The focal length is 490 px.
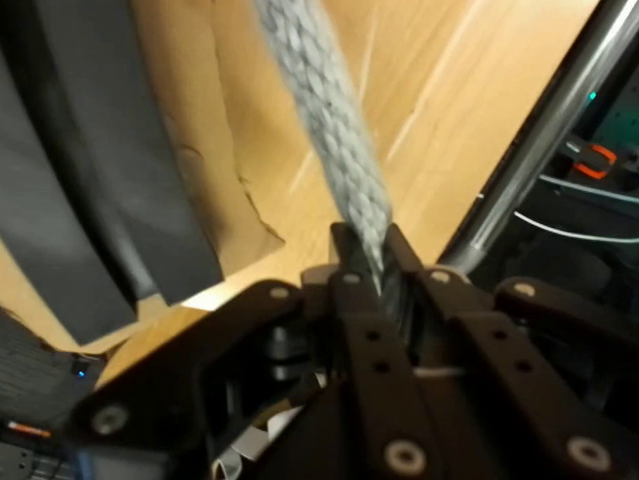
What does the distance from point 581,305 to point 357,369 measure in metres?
0.066

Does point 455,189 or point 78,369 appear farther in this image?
point 78,369

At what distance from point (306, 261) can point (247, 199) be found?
4.13 inches

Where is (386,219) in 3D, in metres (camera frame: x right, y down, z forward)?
(0.023, -0.007, 0.171)

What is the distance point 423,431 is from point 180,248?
0.409 feet

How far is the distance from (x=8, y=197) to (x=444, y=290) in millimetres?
136

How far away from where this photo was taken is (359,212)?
168 mm

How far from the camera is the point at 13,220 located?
0.154m

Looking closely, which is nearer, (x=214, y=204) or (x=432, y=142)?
(x=214, y=204)

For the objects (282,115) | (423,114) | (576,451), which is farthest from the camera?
(423,114)

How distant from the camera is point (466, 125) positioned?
0.940 feet

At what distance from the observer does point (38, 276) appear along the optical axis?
0.167m

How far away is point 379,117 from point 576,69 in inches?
5.73

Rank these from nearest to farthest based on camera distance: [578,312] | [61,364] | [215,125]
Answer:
1. [578,312]
2. [215,125]
3. [61,364]

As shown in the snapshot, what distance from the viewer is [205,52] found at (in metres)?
0.168

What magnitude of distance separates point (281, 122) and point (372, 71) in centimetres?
5.4

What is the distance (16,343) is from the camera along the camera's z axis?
53.75 inches

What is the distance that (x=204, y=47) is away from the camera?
6.59 inches

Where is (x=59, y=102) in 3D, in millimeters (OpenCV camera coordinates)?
(-79, -42, 142)

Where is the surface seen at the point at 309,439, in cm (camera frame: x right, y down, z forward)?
(-0.2, 3.4, 8.3)

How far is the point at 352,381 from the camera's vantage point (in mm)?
88

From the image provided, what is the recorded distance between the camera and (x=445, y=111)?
0.278 metres
